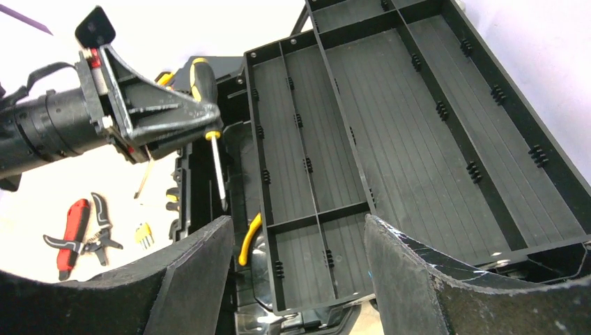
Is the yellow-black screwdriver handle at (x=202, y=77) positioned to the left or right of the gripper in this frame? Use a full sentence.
For alignment with the yellow-black screwdriver handle at (x=202, y=77), the direction of travel is left.
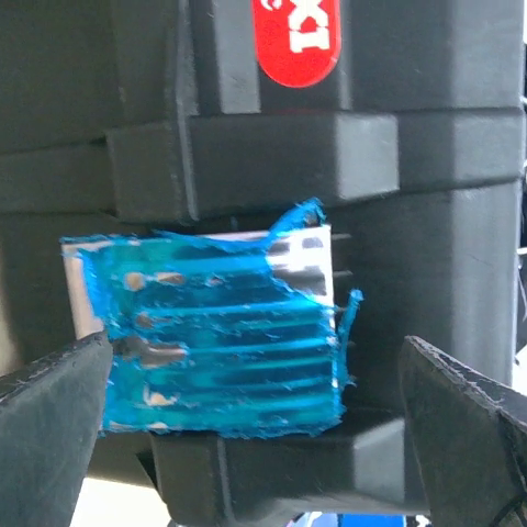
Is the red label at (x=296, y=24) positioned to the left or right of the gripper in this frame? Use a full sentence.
For alignment with the red label at (x=296, y=24), the direction of travel is right.
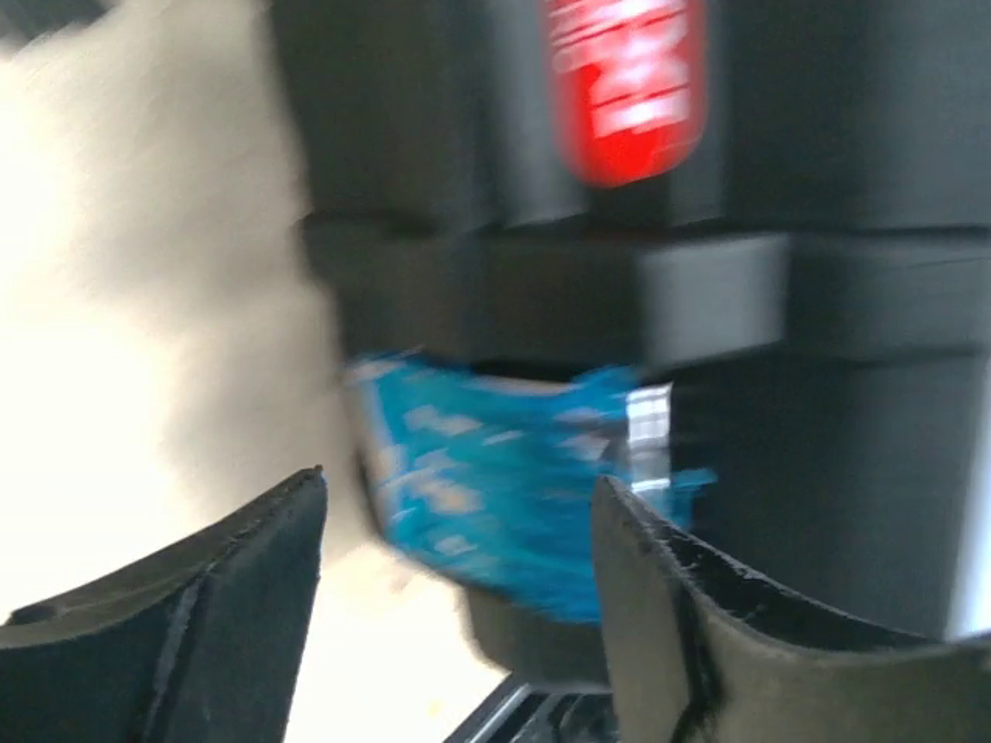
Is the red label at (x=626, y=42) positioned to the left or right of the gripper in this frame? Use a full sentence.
For alignment with the red label at (x=626, y=42), the direction of travel is right.
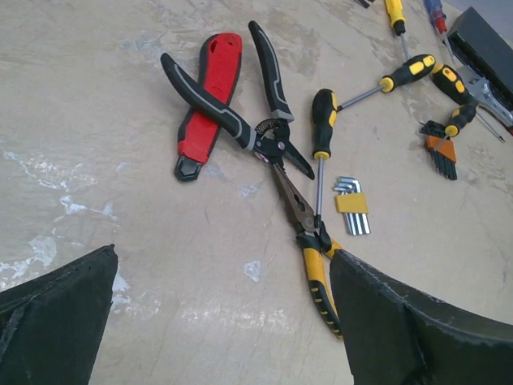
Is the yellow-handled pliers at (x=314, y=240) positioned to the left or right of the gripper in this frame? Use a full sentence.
For alignment with the yellow-handled pliers at (x=314, y=240), the direction of travel is right.
